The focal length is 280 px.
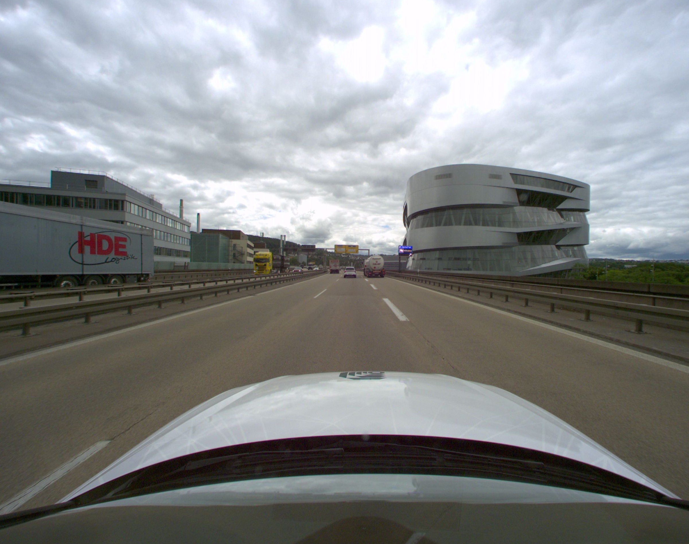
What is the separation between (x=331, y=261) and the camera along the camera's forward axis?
6954cm

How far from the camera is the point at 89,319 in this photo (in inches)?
305

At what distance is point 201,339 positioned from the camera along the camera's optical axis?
620 centimetres

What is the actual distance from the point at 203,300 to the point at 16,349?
7.33 m

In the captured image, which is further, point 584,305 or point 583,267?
point 583,267

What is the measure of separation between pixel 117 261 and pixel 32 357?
46.6 ft

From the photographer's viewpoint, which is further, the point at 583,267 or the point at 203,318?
the point at 583,267

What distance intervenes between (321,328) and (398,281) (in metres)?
22.6

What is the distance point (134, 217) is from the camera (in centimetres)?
5432

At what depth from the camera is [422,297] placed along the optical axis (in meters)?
13.6

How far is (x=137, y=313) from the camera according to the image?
363 inches

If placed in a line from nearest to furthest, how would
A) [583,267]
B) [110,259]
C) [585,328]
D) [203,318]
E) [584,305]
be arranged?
[585,328] < [584,305] < [203,318] < [110,259] < [583,267]

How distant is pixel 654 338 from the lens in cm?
507

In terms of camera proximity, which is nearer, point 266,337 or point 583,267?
point 266,337

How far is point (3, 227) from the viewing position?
1158 cm

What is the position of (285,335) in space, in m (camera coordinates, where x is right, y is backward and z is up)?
(-1.32, -6.40, -1.41)

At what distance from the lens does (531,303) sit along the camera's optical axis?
9.96 m

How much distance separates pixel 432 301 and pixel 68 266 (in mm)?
17321

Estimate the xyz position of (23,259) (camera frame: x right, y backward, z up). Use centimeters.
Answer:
(-1335, -1230, 55)

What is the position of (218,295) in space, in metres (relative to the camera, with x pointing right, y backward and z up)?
(-6.50, -14.80, -1.20)

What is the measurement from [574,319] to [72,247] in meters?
20.8

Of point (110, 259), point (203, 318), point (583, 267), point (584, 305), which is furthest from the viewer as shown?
point (583, 267)

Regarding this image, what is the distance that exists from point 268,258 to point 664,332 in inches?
1819
